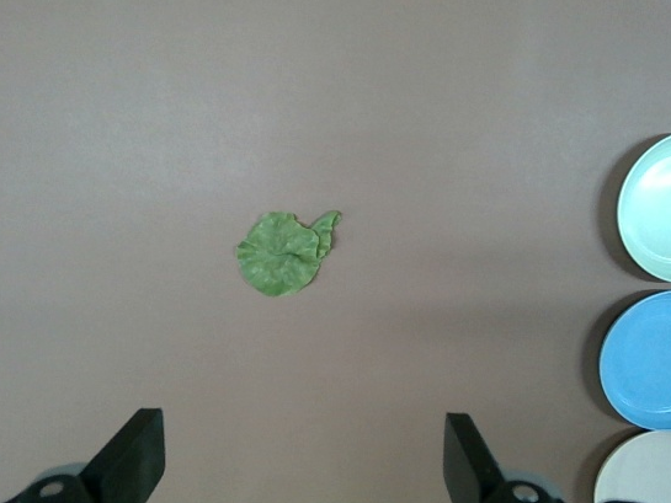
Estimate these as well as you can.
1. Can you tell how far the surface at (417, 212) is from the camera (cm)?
63.2 centimeters
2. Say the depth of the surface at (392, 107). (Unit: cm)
61.5 centimeters
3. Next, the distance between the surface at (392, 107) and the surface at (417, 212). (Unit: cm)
13.9 centimeters
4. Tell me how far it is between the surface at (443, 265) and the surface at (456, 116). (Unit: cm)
19.5 centimeters
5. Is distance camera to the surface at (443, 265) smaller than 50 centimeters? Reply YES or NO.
NO
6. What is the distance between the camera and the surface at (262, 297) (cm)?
64.7 centimeters
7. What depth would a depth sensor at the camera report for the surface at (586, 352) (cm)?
65.7 centimeters
